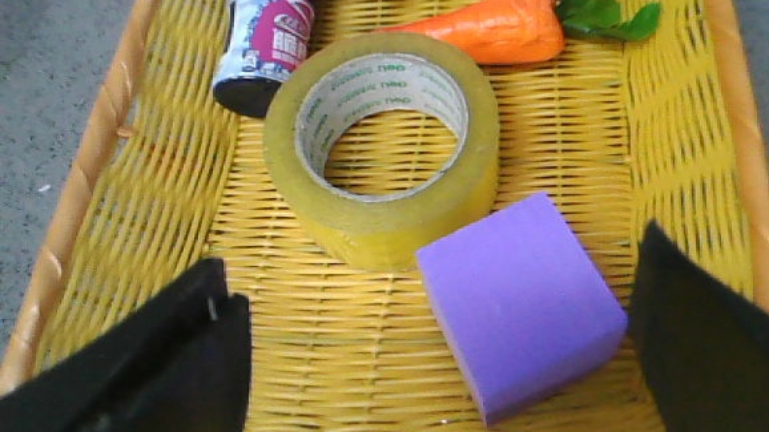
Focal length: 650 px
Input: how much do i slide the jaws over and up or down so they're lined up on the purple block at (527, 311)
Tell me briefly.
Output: Roughly 3.4 centimetres to the right and 7.4 centimetres down.
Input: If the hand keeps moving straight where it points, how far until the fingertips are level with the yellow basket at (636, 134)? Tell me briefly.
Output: 21.4 centimetres.
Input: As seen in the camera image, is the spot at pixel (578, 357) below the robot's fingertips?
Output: Yes.
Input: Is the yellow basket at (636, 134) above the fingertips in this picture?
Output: Yes.
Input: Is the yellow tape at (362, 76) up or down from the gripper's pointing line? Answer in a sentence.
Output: In gripper coordinates, the vertical direction toward the yellow tape at (362, 76) is down.
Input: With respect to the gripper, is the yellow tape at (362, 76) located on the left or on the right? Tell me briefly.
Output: Should be left.
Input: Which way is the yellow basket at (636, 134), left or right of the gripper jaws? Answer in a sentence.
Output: Pretty sure it's right.
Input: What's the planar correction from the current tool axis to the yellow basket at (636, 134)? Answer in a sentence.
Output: The sideways and vertical offset from the gripper's axis to the yellow basket at (636, 134) is 10.5 centimetres to the right and 5.4 centimetres down.
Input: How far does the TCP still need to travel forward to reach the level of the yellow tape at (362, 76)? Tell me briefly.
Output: Around 22.0 centimetres to go.
